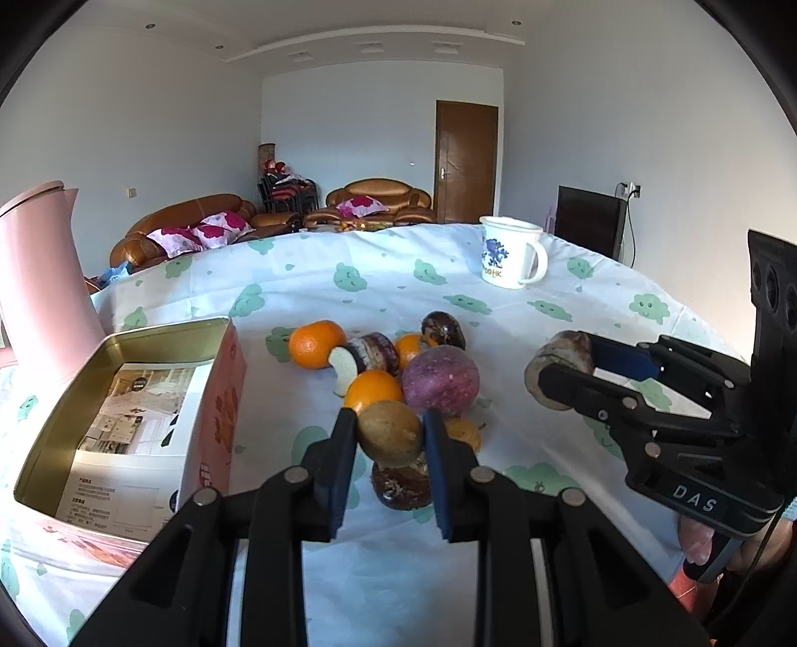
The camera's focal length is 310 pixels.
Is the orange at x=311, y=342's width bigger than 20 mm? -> Yes
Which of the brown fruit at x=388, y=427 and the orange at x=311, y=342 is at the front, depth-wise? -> brown fruit
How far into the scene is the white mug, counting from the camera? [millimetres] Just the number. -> 396
